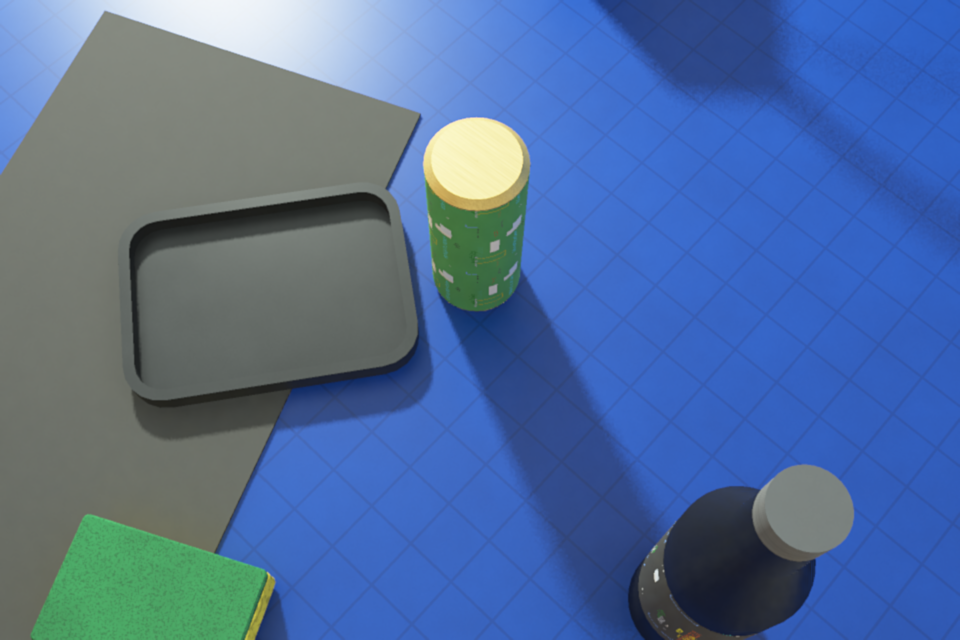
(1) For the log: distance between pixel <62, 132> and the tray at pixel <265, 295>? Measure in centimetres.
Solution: ~18.1 cm
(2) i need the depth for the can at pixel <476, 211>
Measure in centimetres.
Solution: ~51.4 cm
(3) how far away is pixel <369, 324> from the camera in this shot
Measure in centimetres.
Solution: ~62.4 cm
